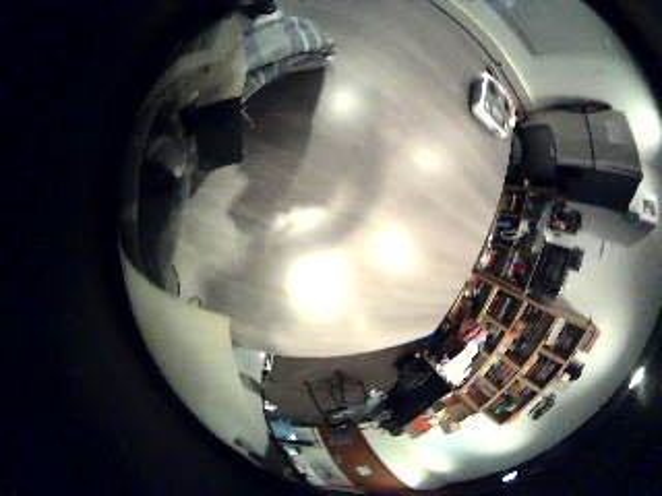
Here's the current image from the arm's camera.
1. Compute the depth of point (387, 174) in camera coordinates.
27.5 centimetres
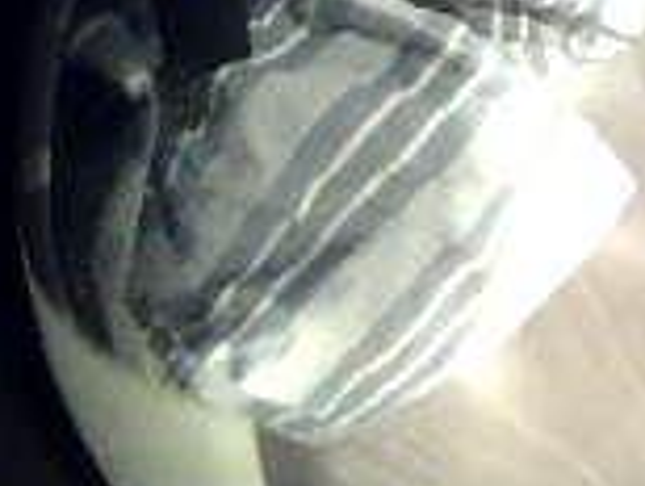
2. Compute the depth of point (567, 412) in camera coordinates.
21.2 centimetres
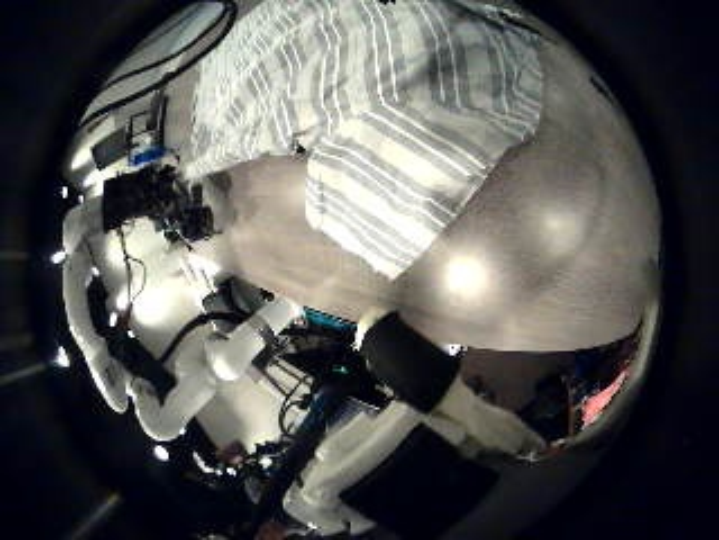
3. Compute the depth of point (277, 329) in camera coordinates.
48.2 centimetres
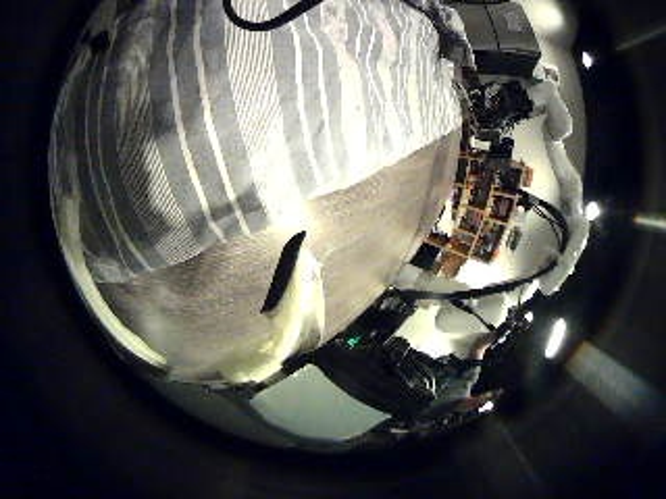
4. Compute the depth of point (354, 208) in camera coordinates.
15.4 centimetres
